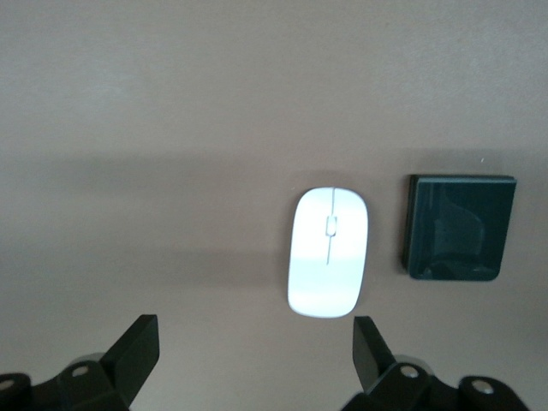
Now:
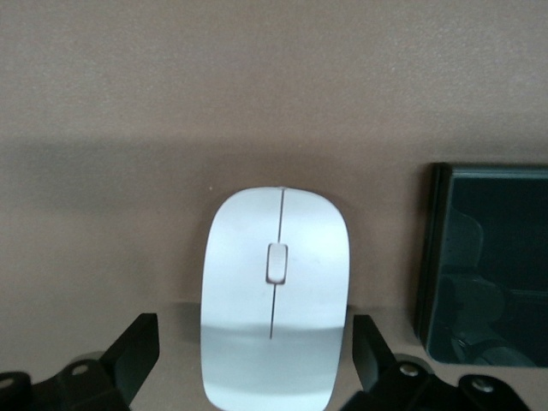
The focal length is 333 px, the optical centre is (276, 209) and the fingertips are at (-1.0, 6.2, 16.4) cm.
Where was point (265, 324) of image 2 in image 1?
[324, 257]
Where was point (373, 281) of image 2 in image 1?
[379, 237]
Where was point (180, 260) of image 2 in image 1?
[274, 227]
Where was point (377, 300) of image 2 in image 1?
[382, 248]
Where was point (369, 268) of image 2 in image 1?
[377, 230]
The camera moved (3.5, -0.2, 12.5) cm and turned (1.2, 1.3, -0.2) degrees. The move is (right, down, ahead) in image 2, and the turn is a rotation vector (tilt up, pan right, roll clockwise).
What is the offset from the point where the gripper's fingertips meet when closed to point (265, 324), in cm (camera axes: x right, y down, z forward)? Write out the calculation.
In image 1: (324, 257)
Lens distortion: small
Without the rotation = (324, 257) rotated by (-1.2, -1.3, 0.2) degrees = (316, 264)
Disparity in y = 264 - 324 = -60 px
Pixels from centre = 264 - 209 = 55 px
Depth = (focal length · move down - pixels from centre · move ahead) / disparity = (333 · (-0.2) - 55 · 12.5) / (-60) = (-66.6 - 687.5) / (-60) = -754.1 / (-60) = 12.6 cm
Right of the camera = (x - centre x) · depth / focal length = (265 - 276) · 12.6 / 333 = -0.4 cm
Down from the camera = (y - centre y) · depth / focal length = (324 - 209) · 12.6 / 333 = 4.4 cm
Offset = (right, down, depth) - fingertips = (-0.4, 4.4, 12.6) - (-1.0, 6.2, 16.4) = (0.6, -1.8, -3.8) cm
Is that point where the fingertips would close? no
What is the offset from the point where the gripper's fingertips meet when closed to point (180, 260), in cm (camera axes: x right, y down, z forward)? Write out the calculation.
In image 1: (274, 227)
Lens distortion: small
Without the rotation = (274, 227) rotated by (-1.2, -1.3, 0.2) degrees = (266, 234)
Disparity in x = 266 - 180 = 86 px
Pixels from centre = 266 - 276 = -10 px
Depth = (focal length · move right - pixels from centre · move ahead) / disparity = (333 · 3.5 - (-10) · 12.5) / 86 = (1165.5 - (-125)) / 86 = 1290.5 / 86 = 15.0 cm
Right of the camera = (x - centre x) · depth / focal length = (180 - 276) · 15.0 / 333 = -4.3 cm
Down from the camera = (y - centre y) · depth / focal length = (260 - 209) · 15.0 / 333 = 2.3 cm
Offset = (right, down, depth) - fingertips = (-4.3, 2.3, 15.0) - (-1.0, 6.2, 16.4) = (-3.3, -3.9, -1.4) cm
Is that point where the fingertips would close? no
